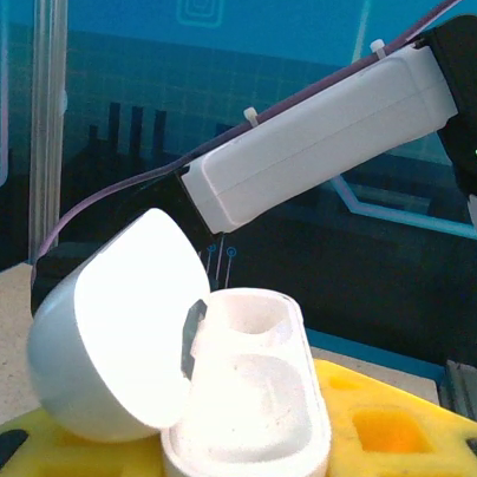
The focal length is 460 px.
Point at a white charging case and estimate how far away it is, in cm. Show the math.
Pixel: (139, 354)
Opposite edges: (59, 284), (326, 463)
Apparent size = √((326 − 59)² + (463 − 284)²) = 321 px
True size ≈ 3.9 cm
Distance from the camera = focal length × true size / apparent size = 460 × 3.9 / 321 = 5.6 cm
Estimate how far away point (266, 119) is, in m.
0.32
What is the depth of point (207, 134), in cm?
73.6
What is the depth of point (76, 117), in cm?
80.0
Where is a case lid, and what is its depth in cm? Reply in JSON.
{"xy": [142, 292], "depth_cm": 6.9}
